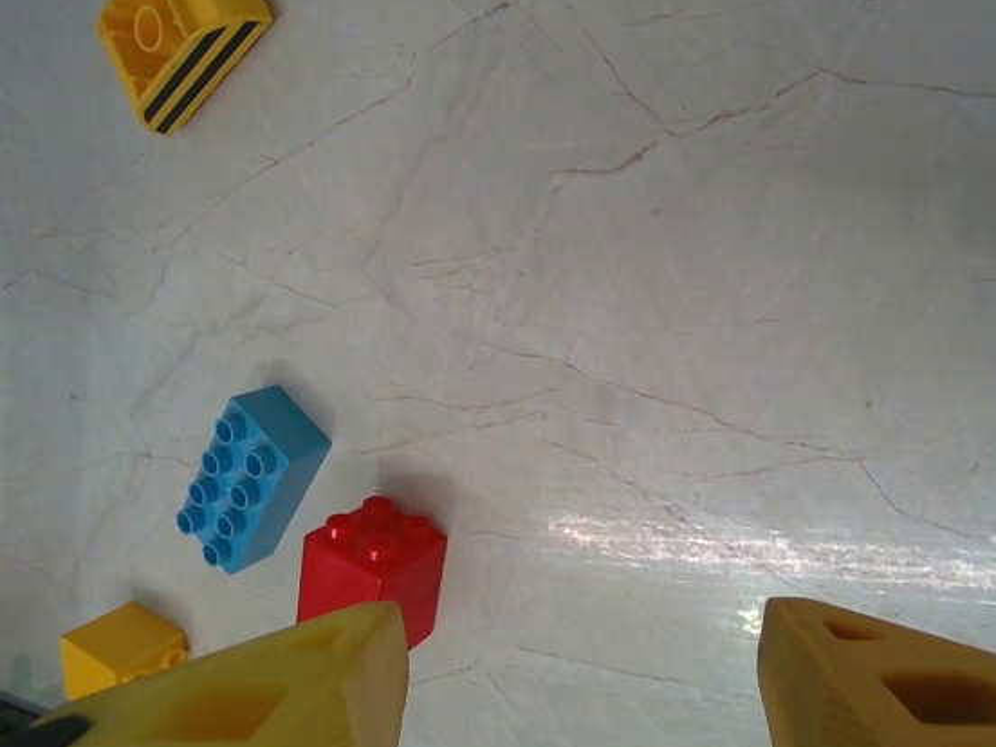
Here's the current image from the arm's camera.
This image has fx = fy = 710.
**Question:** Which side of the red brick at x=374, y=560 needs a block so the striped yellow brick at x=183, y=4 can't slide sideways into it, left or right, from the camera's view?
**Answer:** left

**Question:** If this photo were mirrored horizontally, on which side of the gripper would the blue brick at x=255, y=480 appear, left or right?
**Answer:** right

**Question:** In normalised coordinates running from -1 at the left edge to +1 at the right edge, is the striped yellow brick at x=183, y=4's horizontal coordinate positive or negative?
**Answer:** negative

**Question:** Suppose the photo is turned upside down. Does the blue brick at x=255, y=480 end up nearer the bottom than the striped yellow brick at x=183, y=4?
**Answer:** no

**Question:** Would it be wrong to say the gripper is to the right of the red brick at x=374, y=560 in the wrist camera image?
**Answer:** no

